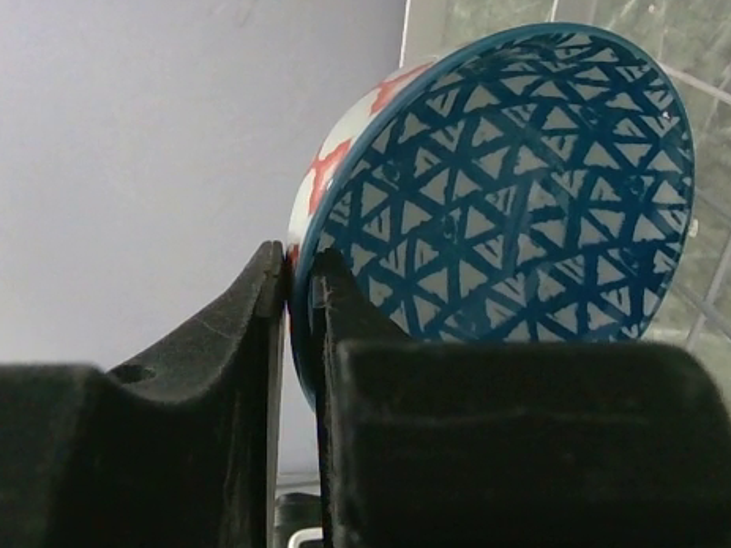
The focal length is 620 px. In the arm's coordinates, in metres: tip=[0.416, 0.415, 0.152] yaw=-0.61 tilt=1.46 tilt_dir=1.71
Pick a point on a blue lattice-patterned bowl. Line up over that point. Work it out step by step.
Blue lattice-patterned bowl: at (502, 195)
Going straight down, the gripper lands: right of the image
Offset right in the image ≈ -0.031 m
Offset up in the image ≈ 0.011 m
Image right, in the arm's axes = (cos(yaw), sin(yaw)) = (cos(-0.61), sin(-0.61)) = (0.820, -0.573)
Image up, in the arm's axes = (-sin(yaw), cos(yaw)) = (0.573, 0.820)
Move = offset right · image right + offset up · image up = -0.031 · (0.820, -0.573) + 0.011 · (0.573, 0.820) = (-0.019, 0.027) m
Target = tip + move = (0.416, 0.415) + (-0.019, 0.027) = (0.397, 0.442) m
Distance to move = √((-0.019)² + 0.027²) = 0.033 m
Lined up before moving (within 0.02 m)? 0.033 ≥ 0.02, so no
